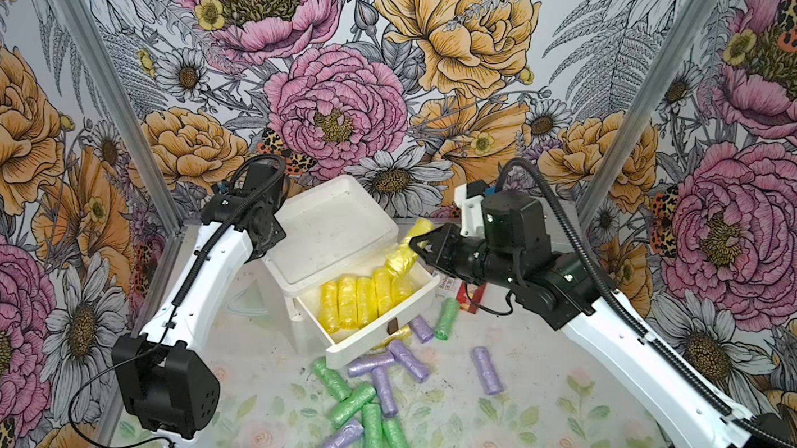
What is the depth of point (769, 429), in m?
0.407
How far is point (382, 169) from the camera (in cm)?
114.6
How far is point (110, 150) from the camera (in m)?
0.968
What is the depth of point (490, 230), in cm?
52.7
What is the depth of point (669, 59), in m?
0.896
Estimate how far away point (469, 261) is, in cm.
58.4
